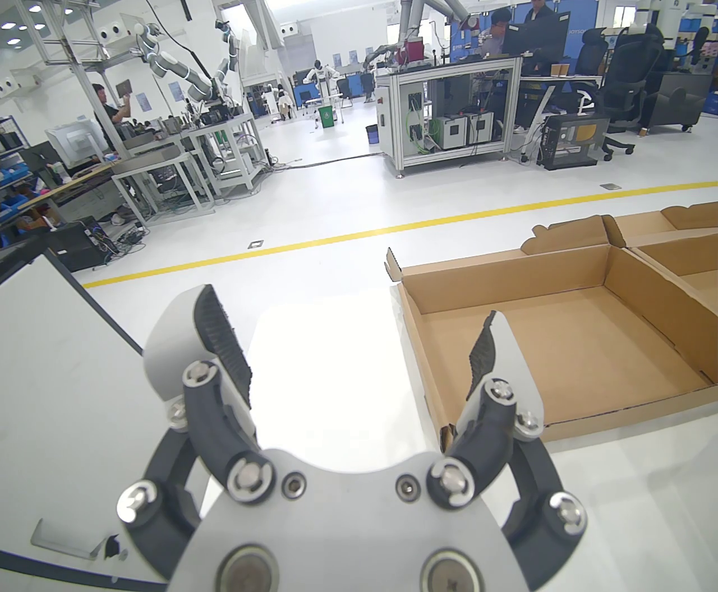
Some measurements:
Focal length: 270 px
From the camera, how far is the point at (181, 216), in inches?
I'd estimate 125.4 in.
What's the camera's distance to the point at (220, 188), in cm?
340.9 cm or so.
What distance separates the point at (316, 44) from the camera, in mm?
Maybe 5045 mm.
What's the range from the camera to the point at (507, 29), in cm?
That's 233.5 cm.
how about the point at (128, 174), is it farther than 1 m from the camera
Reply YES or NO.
YES
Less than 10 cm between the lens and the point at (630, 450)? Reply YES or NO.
NO
